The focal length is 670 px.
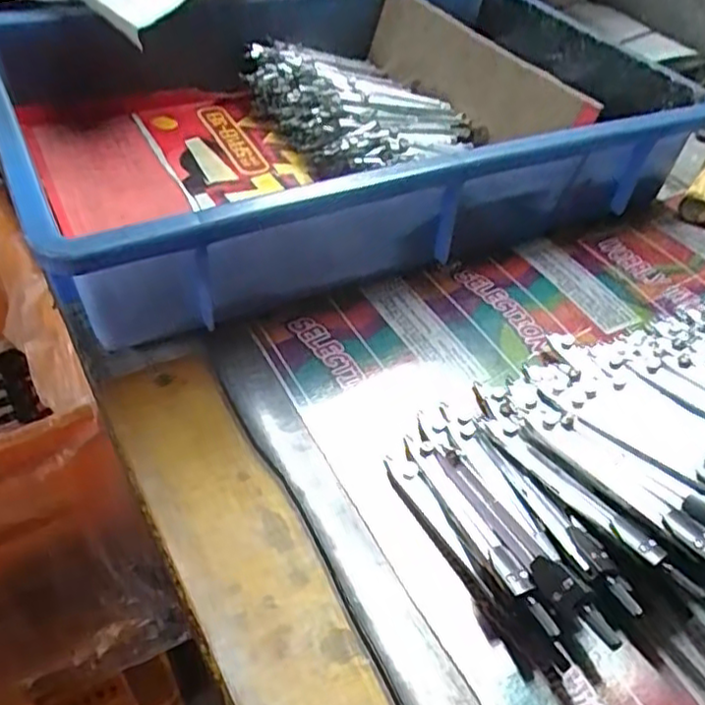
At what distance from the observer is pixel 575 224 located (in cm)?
46.5

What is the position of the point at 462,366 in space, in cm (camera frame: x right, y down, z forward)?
(6.0, 0.8, 36.7)

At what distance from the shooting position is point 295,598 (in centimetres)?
26.5

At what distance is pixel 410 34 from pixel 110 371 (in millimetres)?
353

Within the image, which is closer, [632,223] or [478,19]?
[632,223]

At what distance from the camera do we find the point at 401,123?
0.464 m

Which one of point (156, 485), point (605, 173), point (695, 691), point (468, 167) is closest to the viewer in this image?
point (695, 691)

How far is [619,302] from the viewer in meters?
0.408

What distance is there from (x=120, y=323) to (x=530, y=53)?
42.6 centimetres

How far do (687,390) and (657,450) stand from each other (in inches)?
2.24

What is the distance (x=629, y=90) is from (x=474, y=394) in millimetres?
294

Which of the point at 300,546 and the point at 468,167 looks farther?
the point at 468,167

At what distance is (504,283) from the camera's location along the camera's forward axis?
0.413 meters

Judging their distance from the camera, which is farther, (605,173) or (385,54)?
(385,54)

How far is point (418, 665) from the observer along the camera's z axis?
24.4cm

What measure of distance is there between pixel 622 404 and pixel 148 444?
22.6 cm

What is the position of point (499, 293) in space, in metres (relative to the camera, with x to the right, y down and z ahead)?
(0.089, -0.035, 0.408)

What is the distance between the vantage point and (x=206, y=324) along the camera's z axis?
367mm

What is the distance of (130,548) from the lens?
0.581 meters

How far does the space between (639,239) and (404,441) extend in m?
0.249

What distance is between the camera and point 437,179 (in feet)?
1.221

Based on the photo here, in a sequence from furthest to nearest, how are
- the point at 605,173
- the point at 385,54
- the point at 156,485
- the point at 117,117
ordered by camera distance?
the point at 385,54, the point at 117,117, the point at 605,173, the point at 156,485

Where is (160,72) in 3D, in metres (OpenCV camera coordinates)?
(-0.133, -0.194, 0.478)
